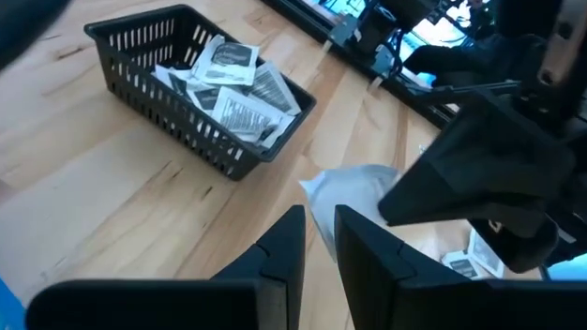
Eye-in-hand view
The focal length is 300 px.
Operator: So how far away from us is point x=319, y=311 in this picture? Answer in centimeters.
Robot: 22.0 centimetres
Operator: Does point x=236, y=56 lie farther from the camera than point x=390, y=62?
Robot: no
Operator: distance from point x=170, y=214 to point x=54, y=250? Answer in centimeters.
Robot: 6.6 centimetres
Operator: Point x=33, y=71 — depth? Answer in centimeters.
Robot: 23.1 centimetres
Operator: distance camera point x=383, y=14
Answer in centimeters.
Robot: 49.2 centimetres
